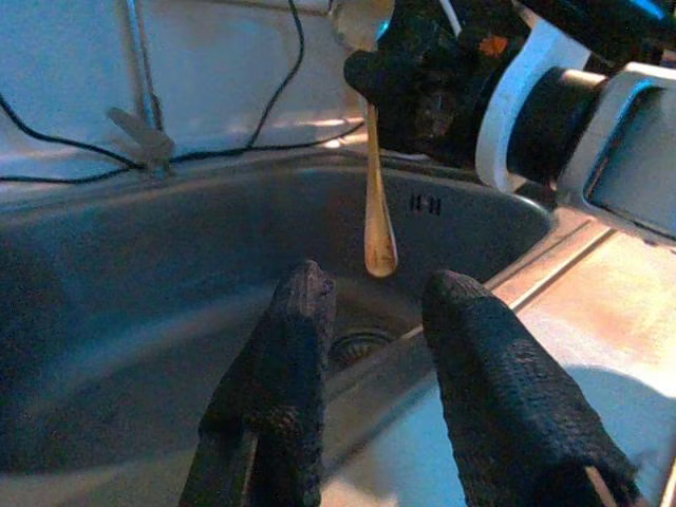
quick q: the drain at (359, 343) under 90 cm from the cam? Return JSON.
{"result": true}

Tell me how far into the scene the spot at pixel (585, 155) sits, measured from the camera. [centimeters] Return JSON.
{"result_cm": 14.4}

I'd like the distance from the camera to the spot at pixel (206, 283). [centimeters] Return JSON.
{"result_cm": 52.5}

